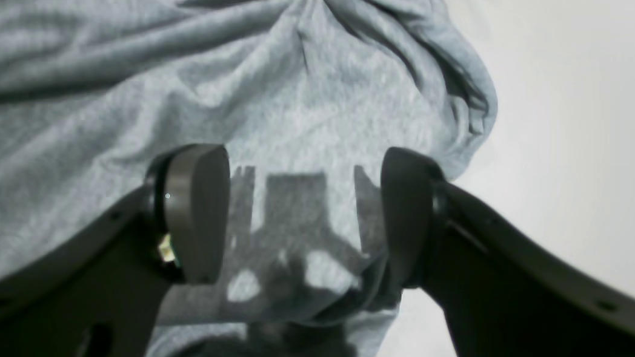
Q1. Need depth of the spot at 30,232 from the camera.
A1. about 7.0 inches

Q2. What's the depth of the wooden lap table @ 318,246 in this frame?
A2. I can't see the wooden lap table here.

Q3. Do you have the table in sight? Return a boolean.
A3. true

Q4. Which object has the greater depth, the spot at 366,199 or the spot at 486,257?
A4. the spot at 366,199

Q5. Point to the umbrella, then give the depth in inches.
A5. I can't tell, because I don't see any umbrella.

